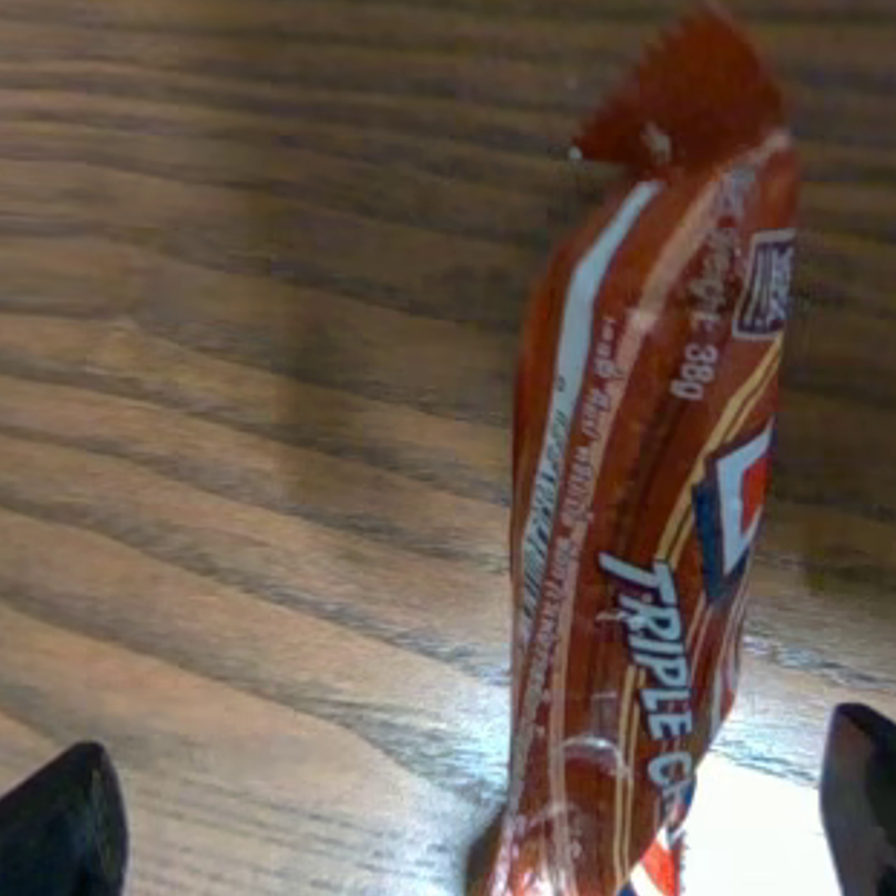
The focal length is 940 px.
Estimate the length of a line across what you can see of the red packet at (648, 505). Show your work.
Actual size ≈ 2.2 cm
Opposite edges: (515, 485), (757, 522)
Apparent size = √((757 − 515)² + (522 − 485)²) = 245 px
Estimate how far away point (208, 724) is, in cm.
14.3
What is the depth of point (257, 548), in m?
0.137
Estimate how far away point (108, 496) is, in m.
0.144
